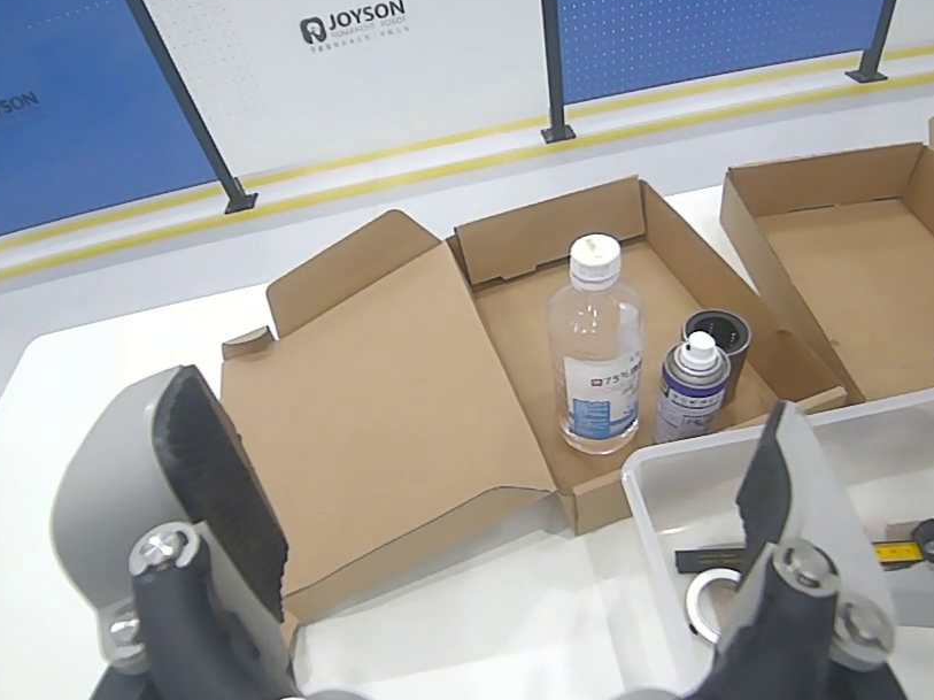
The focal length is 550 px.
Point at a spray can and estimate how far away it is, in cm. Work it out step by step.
Location: (697, 374)
Edge pixels: (662, 384), (724, 393)
Size in the image = √((724 - 662)² + (393 - 384)²) = 63 px
Physical size ≈ 4.1 cm
Distance from the camera = focal length × physical size / size in the image = 550 × 4.1 / 63 = 35.8 cm
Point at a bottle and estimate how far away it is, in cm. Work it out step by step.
Location: (595, 323)
Edge pixels: (552, 349), (642, 339)
Size in the image = √((642 - 552)² + (349 - 339)²) = 91 px
Physical size ≈ 6.0 cm
Distance from the camera = focal length × physical size / size in the image = 550 × 6.0 / 91 = 36.3 cm
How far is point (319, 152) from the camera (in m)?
2.426
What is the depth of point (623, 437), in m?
0.431
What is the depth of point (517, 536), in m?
0.415
